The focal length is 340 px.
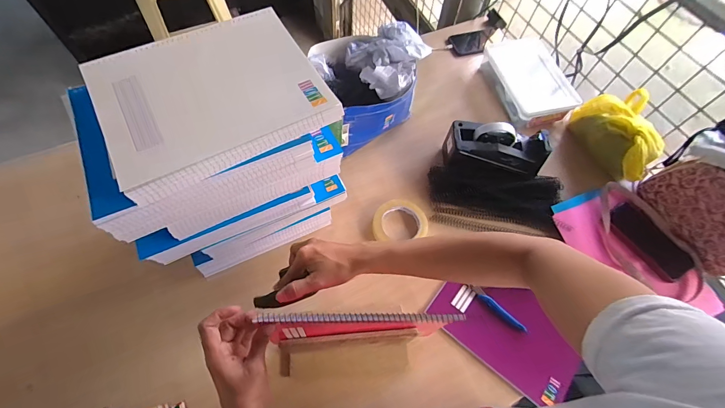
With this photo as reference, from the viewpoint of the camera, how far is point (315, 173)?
498 mm

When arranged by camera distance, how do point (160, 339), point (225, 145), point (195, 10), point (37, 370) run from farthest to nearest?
point (195, 10) > point (160, 339) > point (37, 370) > point (225, 145)

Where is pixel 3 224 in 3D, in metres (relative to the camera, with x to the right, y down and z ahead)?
(-0.715, 0.042, 0.671)

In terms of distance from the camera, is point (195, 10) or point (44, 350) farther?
point (195, 10)

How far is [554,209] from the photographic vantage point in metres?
0.712

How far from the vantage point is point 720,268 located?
0.679 metres

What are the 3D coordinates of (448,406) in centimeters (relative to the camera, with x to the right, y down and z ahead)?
(13.7, 32.3, 53.6)

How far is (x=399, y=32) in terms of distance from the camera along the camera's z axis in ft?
2.219

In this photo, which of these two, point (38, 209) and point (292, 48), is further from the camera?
point (38, 209)

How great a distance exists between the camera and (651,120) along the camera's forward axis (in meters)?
0.767

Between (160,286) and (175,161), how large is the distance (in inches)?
17.25

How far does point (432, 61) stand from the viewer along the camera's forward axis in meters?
1.023

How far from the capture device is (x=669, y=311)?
0.234 m

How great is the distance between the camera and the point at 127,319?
0.646m

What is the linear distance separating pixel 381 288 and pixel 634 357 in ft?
1.456

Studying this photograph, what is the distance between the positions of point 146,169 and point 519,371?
64.0 centimetres

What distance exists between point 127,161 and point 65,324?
445 millimetres

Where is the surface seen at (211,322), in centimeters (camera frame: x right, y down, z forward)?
(-17.4, 13.6, 38.8)

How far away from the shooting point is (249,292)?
0.744 meters

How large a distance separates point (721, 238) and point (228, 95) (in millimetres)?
926

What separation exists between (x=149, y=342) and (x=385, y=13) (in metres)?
1.606

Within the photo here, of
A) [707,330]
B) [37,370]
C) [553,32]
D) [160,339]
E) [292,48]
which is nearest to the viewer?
[707,330]

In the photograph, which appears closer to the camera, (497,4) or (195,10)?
(497,4)
